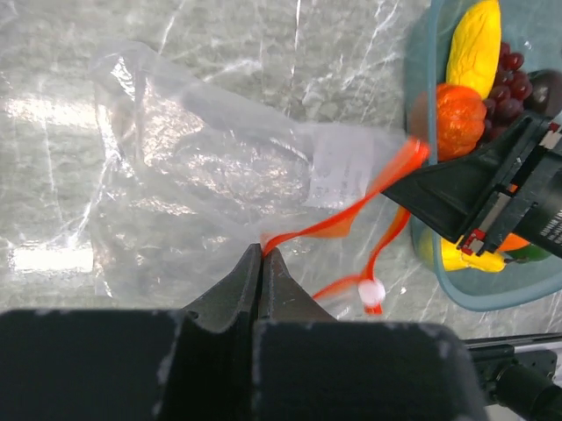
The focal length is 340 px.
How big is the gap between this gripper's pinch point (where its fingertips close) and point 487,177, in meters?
0.18

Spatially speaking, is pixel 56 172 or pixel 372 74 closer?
pixel 56 172

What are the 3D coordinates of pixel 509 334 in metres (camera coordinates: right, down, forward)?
(0.340, 0.180, 0.502)

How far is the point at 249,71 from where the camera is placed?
341mm

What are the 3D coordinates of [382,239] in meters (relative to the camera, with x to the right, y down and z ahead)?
(0.121, 0.031, 0.406)

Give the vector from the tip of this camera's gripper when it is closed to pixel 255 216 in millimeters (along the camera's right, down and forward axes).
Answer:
(-19, -14, 212)

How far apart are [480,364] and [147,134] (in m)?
0.52

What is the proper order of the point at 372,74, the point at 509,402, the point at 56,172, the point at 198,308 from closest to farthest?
the point at 198,308, the point at 56,172, the point at 372,74, the point at 509,402

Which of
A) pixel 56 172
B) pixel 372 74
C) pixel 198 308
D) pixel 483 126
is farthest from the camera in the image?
pixel 372 74

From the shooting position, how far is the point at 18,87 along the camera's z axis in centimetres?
28.5

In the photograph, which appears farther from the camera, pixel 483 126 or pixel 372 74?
pixel 372 74

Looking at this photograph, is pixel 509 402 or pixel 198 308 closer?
pixel 198 308

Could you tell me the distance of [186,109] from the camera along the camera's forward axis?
0.33 m

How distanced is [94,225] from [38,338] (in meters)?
0.32

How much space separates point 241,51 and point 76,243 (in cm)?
24.0

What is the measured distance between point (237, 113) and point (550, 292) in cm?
41.3

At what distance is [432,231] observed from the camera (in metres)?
0.34

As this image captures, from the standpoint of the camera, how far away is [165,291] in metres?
0.34

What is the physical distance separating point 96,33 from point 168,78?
68 mm

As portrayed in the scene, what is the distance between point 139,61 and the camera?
0.31 m

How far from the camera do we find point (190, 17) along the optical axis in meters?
0.32

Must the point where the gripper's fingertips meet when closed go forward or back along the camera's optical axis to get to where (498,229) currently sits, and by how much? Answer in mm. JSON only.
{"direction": "forward", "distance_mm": 74}

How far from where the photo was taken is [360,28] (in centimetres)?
37.1

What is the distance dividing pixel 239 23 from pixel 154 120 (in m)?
0.13

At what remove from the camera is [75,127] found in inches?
11.86

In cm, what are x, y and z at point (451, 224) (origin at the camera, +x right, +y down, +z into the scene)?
(13.1, 0.9, 25.9)

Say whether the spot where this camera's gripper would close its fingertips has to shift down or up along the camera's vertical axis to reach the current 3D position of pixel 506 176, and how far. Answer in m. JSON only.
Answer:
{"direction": "up", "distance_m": 0.042}
